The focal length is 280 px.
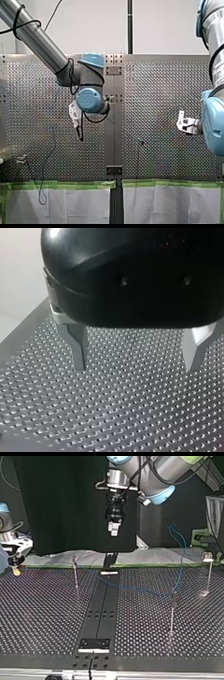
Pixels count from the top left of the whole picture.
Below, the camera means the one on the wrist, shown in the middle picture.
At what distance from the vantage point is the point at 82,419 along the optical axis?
50.1cm

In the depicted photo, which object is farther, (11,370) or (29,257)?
(29,257)

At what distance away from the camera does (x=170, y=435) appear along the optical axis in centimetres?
49.1

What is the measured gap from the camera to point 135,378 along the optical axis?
1.952ft

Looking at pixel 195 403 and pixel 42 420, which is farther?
pixel 195 403

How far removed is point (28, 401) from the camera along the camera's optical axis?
0.521 m

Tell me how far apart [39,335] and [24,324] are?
5.8cm

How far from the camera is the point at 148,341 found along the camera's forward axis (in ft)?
2.299

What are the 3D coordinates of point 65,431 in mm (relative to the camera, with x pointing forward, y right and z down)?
(477, -78, 156)

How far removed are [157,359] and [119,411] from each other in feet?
0.590

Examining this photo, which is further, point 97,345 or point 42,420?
point 97,345

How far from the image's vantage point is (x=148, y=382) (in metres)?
0.587

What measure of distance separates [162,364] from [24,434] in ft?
1.068

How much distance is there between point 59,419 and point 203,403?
0.283 metres

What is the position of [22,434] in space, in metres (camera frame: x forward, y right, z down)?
(0.465, -0.146, 0.156)

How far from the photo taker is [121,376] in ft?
1.950

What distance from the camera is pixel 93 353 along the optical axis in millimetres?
643
